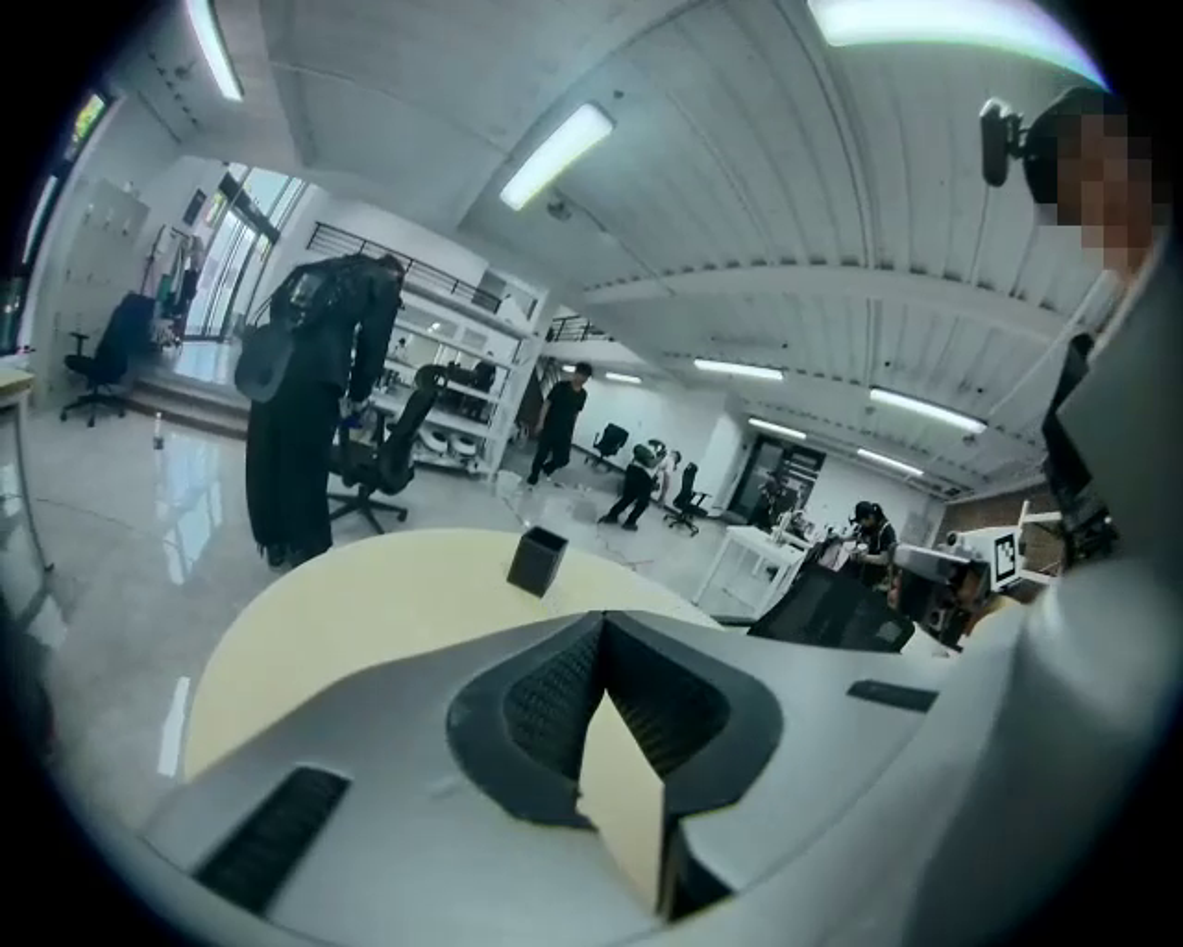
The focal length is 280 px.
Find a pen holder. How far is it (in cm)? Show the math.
Position in the image: (538, 559)
Opposite edges: (516, 550), (558, 571)
Span in the image = sqrt((558 - 516)**2 + (571 - 550)**2) = 47 px
Physical span ~ 9.6 cm
Distance from the camera = focal length * physical span / span in the image = 280 * 9.6 / 47 = 57.2 cm
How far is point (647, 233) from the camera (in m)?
1.986
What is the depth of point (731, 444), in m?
4.803
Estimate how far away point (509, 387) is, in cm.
344.8
